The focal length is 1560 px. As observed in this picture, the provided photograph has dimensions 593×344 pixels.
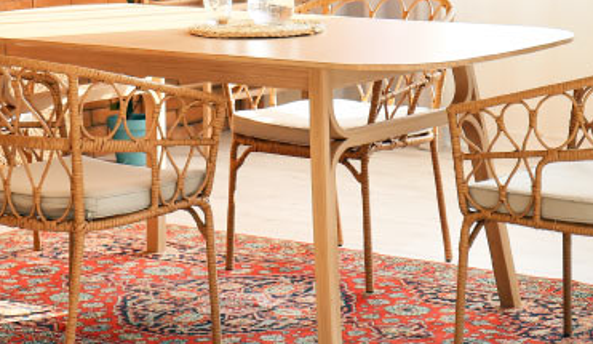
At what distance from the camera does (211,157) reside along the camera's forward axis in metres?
3.33

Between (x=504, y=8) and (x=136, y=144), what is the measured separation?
120 inches

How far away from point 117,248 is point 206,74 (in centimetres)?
115

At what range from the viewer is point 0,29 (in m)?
3.73

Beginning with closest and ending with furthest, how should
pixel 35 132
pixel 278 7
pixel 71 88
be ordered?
pixel 71 88 < pixel 278 7 < pixel 35 132

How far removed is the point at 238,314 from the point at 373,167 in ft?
6.70

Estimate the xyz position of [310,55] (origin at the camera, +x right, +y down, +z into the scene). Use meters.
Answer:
(0.03, -0.24, 3.23)

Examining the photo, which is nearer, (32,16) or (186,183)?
(186,183)

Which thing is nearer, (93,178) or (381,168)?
(93,178)

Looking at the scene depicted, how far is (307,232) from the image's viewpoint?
4.66 meters

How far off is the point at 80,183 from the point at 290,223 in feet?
5.75

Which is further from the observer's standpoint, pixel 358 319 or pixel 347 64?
pixel 358 319

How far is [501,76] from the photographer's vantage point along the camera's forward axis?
5977 millimetres

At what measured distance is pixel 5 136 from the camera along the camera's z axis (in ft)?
10.3

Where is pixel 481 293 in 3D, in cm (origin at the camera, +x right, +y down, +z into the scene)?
(47, 31, 392)

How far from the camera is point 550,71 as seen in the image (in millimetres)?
5872

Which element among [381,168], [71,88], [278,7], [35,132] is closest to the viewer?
[71,88]

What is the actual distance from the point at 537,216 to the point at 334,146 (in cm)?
53

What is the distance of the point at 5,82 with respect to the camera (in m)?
3.76

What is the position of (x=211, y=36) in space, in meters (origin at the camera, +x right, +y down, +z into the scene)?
(-0.19, -0.31, 3.56)

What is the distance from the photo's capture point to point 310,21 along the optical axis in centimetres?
386

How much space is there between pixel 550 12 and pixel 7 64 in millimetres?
3170

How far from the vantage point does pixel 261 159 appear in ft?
19.2
